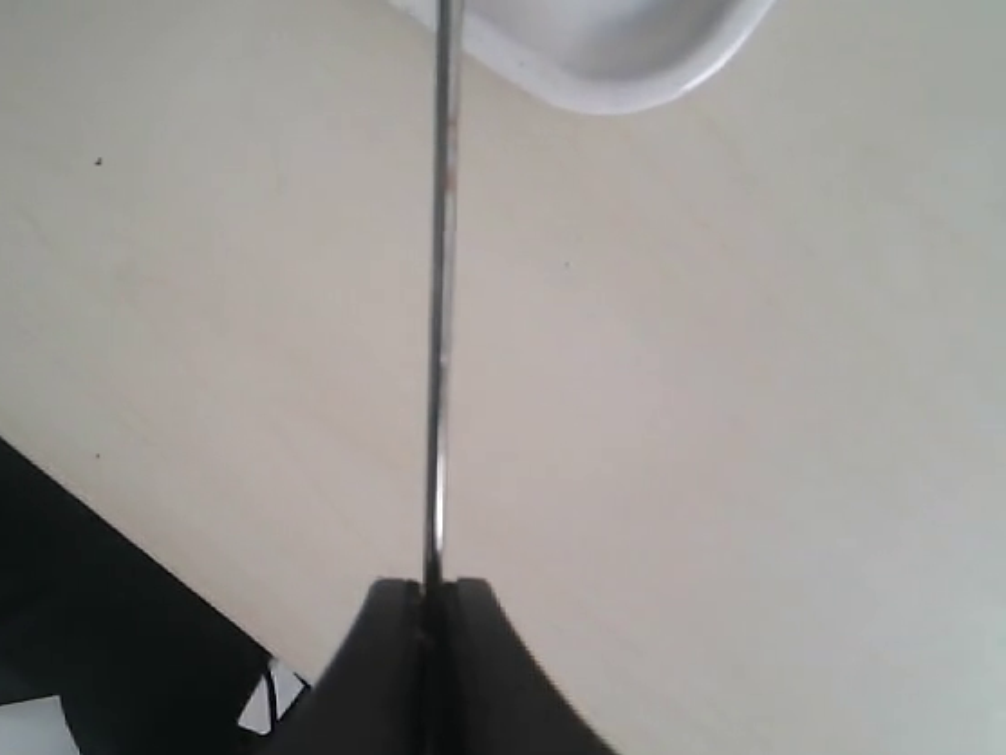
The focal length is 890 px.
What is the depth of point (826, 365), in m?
0.206
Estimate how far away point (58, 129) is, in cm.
22.4
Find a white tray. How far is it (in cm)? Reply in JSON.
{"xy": [586, 55], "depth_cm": 19.2}
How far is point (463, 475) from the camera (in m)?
0.234
